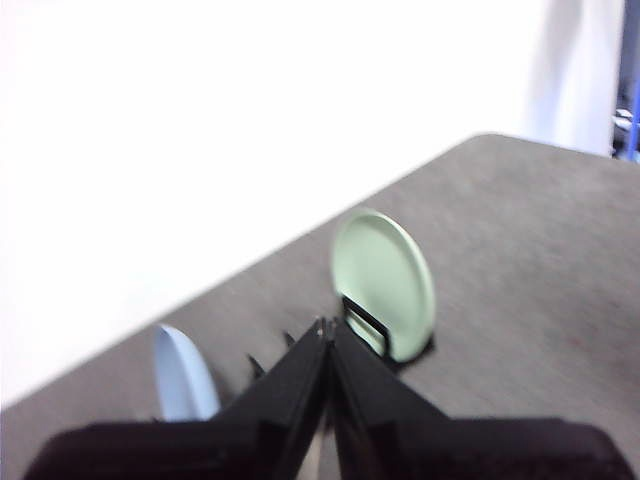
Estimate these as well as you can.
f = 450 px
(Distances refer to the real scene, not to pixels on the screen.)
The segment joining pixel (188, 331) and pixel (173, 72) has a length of 42.4 centimeters.
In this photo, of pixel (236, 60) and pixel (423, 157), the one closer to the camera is pixel (236, 60).
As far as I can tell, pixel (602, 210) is 78.8 centimeters from the camera.
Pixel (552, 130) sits 131.8 centimeters from the camera.
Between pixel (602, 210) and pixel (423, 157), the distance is 40.6 centimeters.
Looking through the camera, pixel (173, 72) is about 70.6 centimeters away.
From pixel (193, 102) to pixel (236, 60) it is 10.0 centimeters.
